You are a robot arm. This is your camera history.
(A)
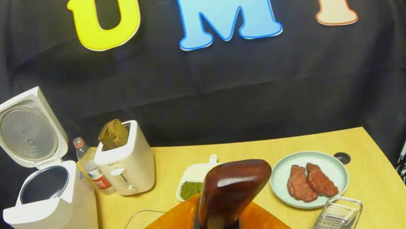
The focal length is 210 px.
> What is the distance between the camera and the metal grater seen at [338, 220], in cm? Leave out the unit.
26.7
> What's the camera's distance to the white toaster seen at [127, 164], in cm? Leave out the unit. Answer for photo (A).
48.3
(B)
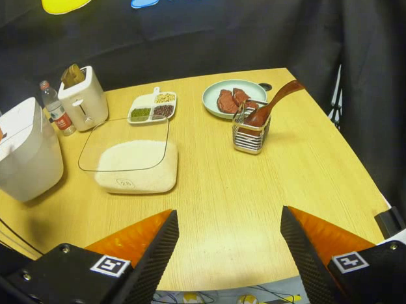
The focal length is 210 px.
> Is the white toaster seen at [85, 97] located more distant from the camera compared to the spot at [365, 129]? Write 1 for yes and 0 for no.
0
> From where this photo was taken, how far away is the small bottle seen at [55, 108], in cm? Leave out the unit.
54.6
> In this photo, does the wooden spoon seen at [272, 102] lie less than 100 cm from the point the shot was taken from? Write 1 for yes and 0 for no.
1
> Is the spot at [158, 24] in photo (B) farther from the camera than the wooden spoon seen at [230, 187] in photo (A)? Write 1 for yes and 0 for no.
1
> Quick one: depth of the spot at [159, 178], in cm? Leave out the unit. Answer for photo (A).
59.1
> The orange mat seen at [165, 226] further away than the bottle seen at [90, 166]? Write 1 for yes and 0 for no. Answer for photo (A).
0
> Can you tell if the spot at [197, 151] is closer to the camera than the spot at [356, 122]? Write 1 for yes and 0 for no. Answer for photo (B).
1
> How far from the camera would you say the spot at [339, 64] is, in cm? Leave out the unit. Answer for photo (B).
69.2
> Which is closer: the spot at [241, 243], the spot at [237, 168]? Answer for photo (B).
spot at [241, 243]
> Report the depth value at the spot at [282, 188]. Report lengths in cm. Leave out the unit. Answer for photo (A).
43.8
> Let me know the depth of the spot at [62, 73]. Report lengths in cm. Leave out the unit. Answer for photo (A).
72.3
